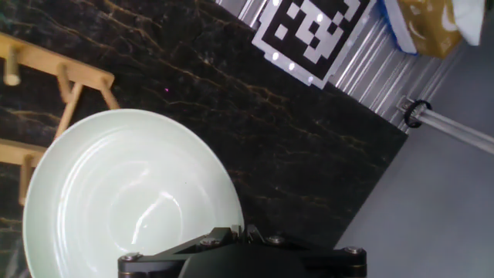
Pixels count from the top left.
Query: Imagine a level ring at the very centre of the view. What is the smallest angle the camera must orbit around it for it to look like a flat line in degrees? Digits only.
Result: 49
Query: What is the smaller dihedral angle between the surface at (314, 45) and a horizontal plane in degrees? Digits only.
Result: 1
